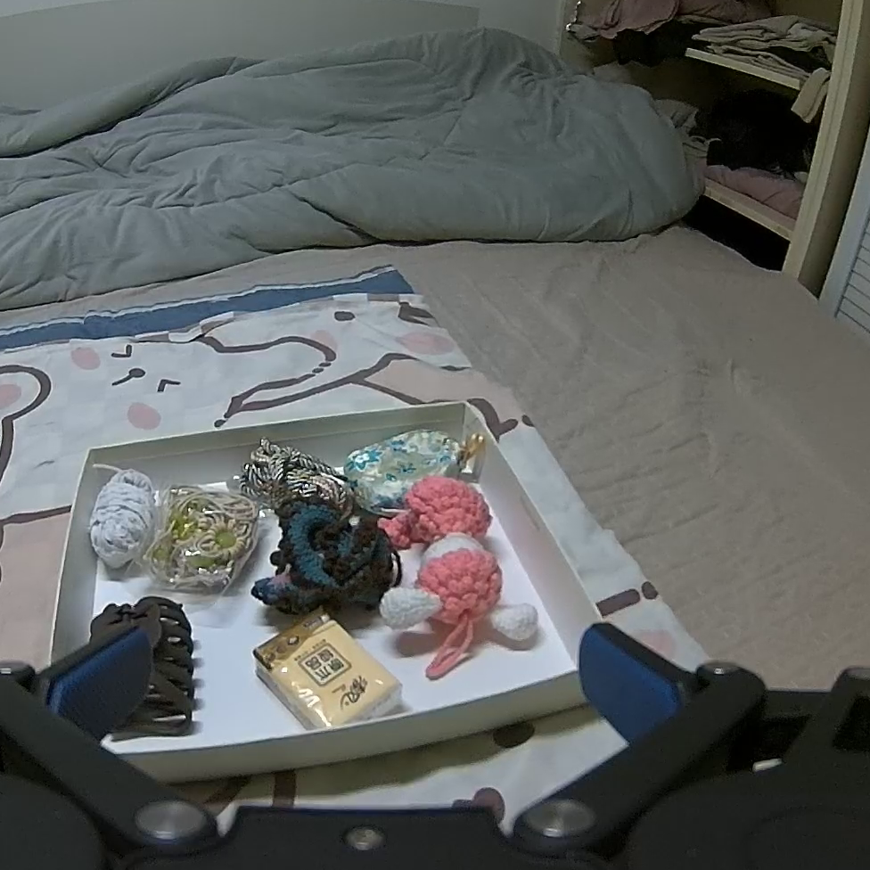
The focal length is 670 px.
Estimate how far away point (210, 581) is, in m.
0.430
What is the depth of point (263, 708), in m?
0.372
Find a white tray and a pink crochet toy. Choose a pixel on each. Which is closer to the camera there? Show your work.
White tray: pixel (482, 697), depth ≈ 32.7 cm
Pink crochet toy: pixel (457, 580), depth ≈ 39.3 cm
Depths: 32.7 < 39.3
Answer: white tray
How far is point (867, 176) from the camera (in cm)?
76.2
